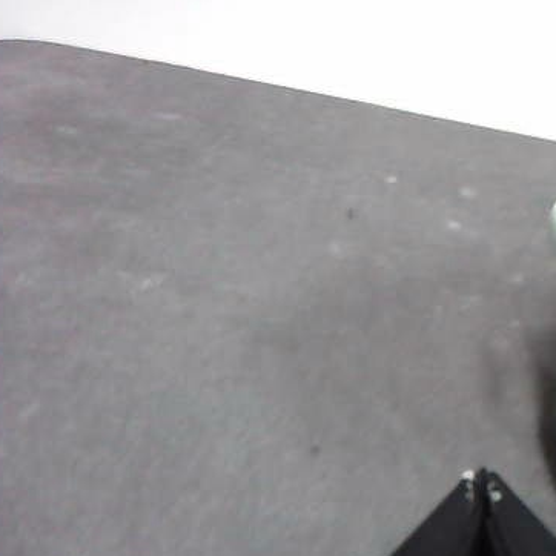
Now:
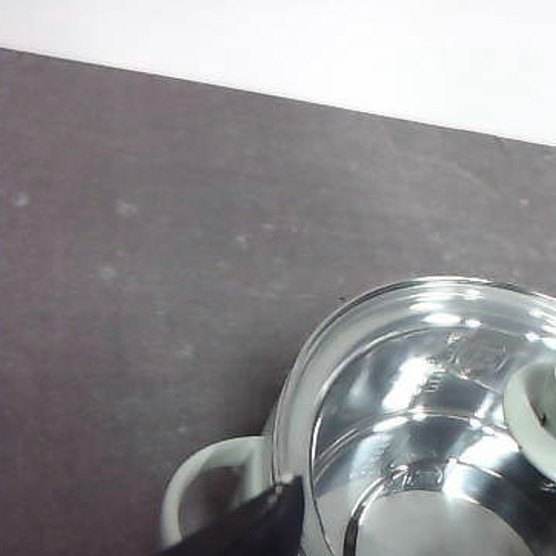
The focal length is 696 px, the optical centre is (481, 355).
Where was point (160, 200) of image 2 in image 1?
[493, 190]
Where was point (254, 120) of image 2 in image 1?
out of view
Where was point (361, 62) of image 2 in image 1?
out of view
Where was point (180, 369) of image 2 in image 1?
[513, 288]
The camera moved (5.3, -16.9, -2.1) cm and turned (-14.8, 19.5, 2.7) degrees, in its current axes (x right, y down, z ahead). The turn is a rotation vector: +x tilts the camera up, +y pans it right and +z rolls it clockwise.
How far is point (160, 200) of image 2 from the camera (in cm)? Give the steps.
Match in image 1: (493, 190)
Lens distortion: small
With the camera's turn undone = (493, 190) rotated by (14.8, -19.5, -2.7) degrees = (220, -30)
Parallax in y = -30 - 200 = -230 px
Pixels from centre = -30 - 355 = -385 px
Depth = (focal length × move down - pixels from centre × move ahead) / parallax = (696 × (-16.9) - (-385) × (-2.1)) / (-230) = (-11762.4 - 808.5) / (-230) = -12570.9 / (-230) = 54.7 cm
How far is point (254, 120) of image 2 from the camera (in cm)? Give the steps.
Match in image 1: out of view, so can't triangulate
Estimated depth ≈ 67.3 cm
